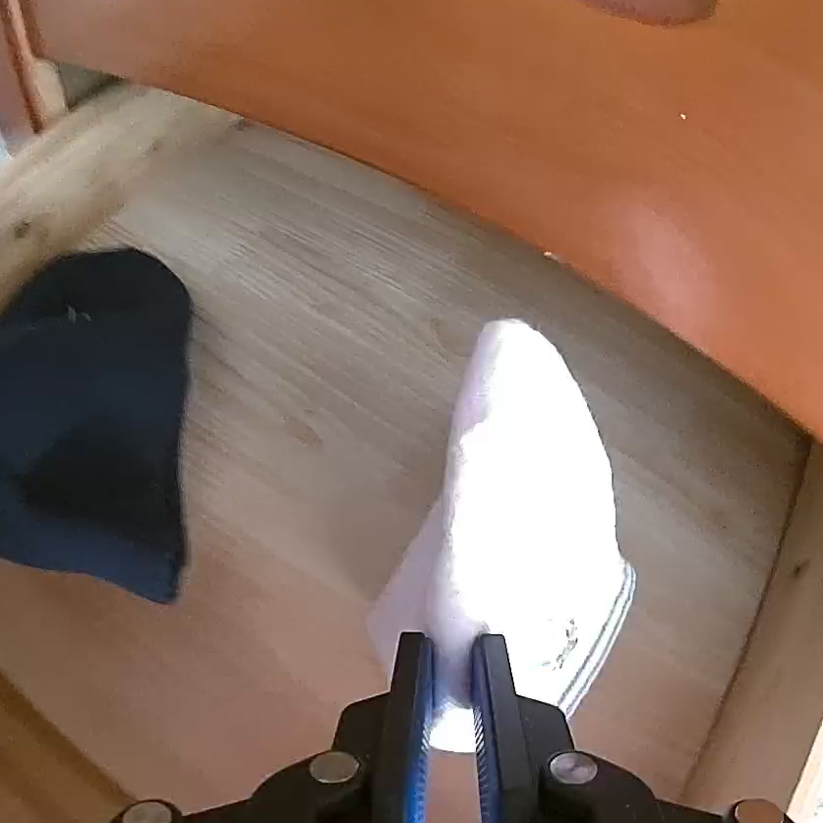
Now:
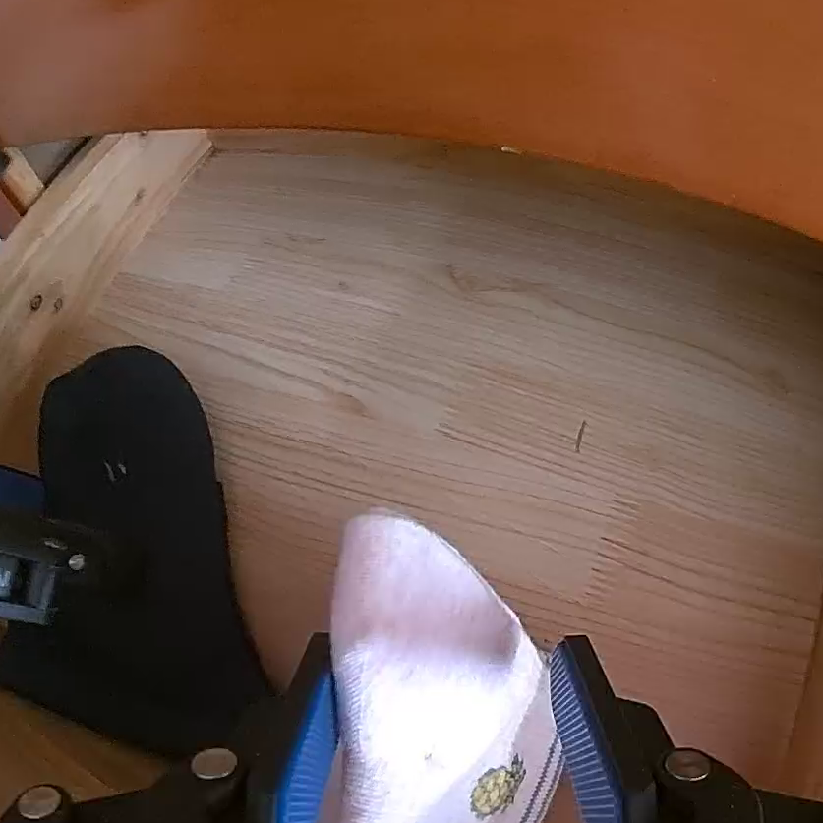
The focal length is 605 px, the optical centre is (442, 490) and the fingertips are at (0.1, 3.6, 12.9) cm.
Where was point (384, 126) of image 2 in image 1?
[432, 186]
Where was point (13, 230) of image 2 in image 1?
[21, 147]
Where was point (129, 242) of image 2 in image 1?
[130, 192]
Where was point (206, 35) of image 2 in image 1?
[289, 23]
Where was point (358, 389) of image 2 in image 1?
[317, 421]
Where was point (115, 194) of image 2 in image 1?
[131, 139]
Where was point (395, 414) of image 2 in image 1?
[346, 457]
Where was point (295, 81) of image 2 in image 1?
[354, 109]
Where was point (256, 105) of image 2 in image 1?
[307, 112]
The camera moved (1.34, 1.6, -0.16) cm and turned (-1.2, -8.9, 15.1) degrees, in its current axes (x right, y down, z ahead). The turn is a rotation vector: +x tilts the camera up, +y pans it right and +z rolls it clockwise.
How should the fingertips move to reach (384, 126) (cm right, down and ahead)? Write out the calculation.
Match in image 1: (432, 186)
Lens distortion: significant, but it mostly cancels in the depth
Corrected for the turn = (432, 186) rotated by (1.2, 8.9, -15.1) degrees = (444, 171)
Shift in x = 444 - 384 = 60 px
Pixels from centre = 444 - 442 = 2 px
Depth = (focal length · move right - pixels from centre · move ahead) / shift = (605 · 1.34 - 2 · (-0.16)) / 60 = (810.7 - (-0.32)) / 60 = 811.02 / 60 = 13.5 cm
Right of the camera ≈ -1.5 cm
Down from the camera ≈ -9.4 cm
Offset = (right, down, depth) - fingertips = (-1.5, -9.4, 13.5) - (0.1, 3.6, 12.9) = (-1.6, -13.0, 0.6) cm
Is that point where the fingertips would close? no
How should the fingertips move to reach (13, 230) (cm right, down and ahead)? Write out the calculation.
Match in image 1: (21, 147)
Lens distortion: too large to triangulate
Depth ≈ 20.2 cm
Right of the camera ≈ -19.3 cm
Down from the camera ≈ -11.7 cm
Offset = (right, down, depth) - fingertips = (-19.3, -11.7, 20.2) - (0.1, 3.6, 12.9) = (-19.4, -15.3, 7.3) cm
Is that point where the fingertips would close? no
